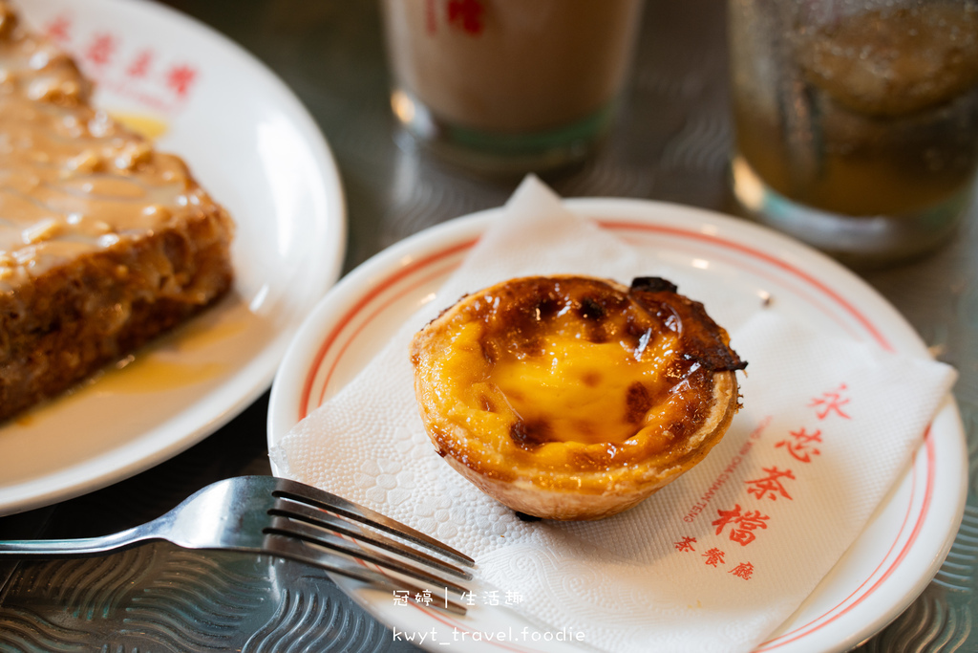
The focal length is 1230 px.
Seen from the camera, the fork tine at column 351, row 569 lies at a depth of 25.3 cm.
As the crow flies, the surface at column 335, row 474 to the egg tart at column 575, row 390 is 5.7 cm.
distance from the fork tine at column 351, row 569 to the surface at column 105, row 206 is roughly 13.6 cm
As the crow flies, the surface at column 798, row 382 to the surface at column 834, row 415 is 1.3 cm.
The distance between the lens and the egg tart is 27.1 cm.
The distance between the camera and the surface at column 834, row 415 comes out to 29.7 cm.
The depth of the surface at column 798, row 382 is 30.5 cm.
